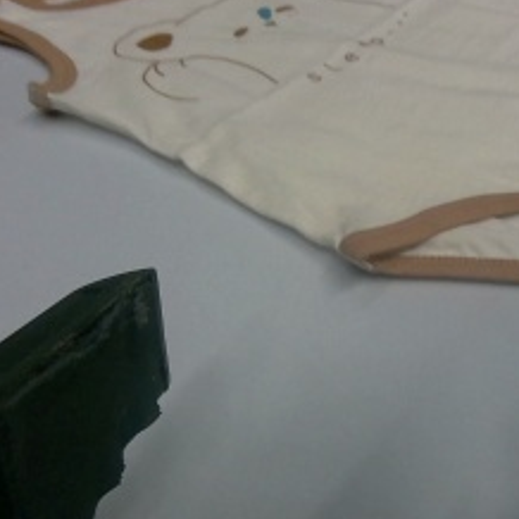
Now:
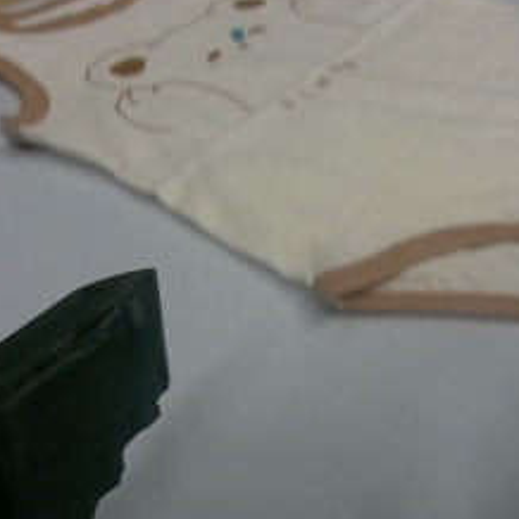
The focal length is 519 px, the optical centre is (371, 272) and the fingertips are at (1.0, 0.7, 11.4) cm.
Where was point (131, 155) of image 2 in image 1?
[157, 122]
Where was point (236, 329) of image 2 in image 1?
[260, 291]
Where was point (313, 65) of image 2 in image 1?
[340, 41]
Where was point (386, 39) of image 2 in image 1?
[415, 18]
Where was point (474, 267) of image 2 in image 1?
[508, 234]
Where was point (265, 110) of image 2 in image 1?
[292, 83]
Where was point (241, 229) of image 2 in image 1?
[267, 193]
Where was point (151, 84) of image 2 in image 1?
[177, 58]
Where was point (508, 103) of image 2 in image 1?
out of view
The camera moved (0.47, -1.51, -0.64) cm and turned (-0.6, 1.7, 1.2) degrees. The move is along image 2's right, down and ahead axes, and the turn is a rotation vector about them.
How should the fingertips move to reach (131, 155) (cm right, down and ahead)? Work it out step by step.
Same point in image 1: (157, 122)
Lens distortion: small
With the camera's turn undone = (157, 122) rotated by (0.6, -1.7, -1.2) degrees = (135, 119)
Shift in y = 119 − 155 = -36 px
Pixels from centre = 119 − 272 = -153 px
Depth = (focal length × move down − pixels from centre × move ahead) / shift = (519 × (-1.51) − (-153) × (-0.64)) / (-36) = (-783.69 − 97.92) / (-36) = -881.61 / (-36) = 24.5 cm
Right of the camera = (x − centre x) × depth / focal length = (131 − 371) × 24.5 / 519 = -11.3 cm
Down from the camera = (y − centre y) × depth / focal length = (155 − 272) × 24.5 / 519 = -5.5 cm
Offset = (right, down, depth) − fingertips = (-11.3, -5.5, 24.5) − (1.0, 0.7, 11.4) = (-12.3, -6.2, 13.1) cm
Is that point where the fingertips would close? no
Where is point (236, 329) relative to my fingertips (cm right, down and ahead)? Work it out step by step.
Same point in image 1: (260, 291)
Lens distortion: small
With the camera's turn undone = (260, 291) rotated by (0.6, -1.7, -1.2) degrees = (244, 288)
Shift in y = 288 − 329 = -41 px
Pixels from centre = 288 − 272 = 16 px
Depth = (focal length × move down − pixels from centre × move ahead) / shift = (519 × (-1.51) − 16 × (-0.64)) / (-41) = (-783.69 − (-10.24)) / (-41) = -773.45 / (-41) = 18.9 cm
Right of the camera = (x − centre x) × depth / focal length = (236 − 371) × 18.9 / 519 = -4.9 cm
Down from the camera = (y − centre y) × depth / focal length = (329 − 272) × 18.9 / 519 = 2.1 cm
Offset = (right, down, depth) − fingertips = (-4.9, 2.1, 18.9) − (1.0, 0.7, 11.4) = (-5.9, 1.4, 7.5) cm
Is that point where the fingertips would close? no
